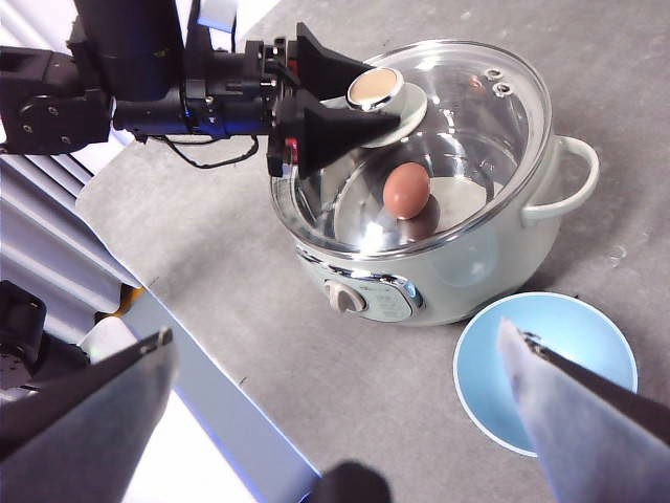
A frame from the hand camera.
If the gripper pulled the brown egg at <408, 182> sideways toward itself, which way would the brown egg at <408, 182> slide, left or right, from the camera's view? Left
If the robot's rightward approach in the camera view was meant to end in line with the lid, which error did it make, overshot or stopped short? Stopped short
